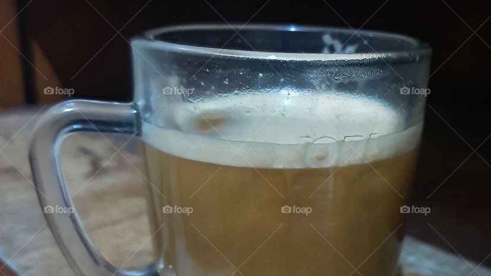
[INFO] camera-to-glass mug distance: 21.1 centimetres
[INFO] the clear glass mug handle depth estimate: 23.7 centimetres
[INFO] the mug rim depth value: 20.5 centimetres
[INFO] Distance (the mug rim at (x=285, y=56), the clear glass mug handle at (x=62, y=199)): 7.9 centimetres
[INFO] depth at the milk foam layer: 21.7 centimetres
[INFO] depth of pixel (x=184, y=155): 21.5 centimetres
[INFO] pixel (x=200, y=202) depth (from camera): 21.7 centimetres
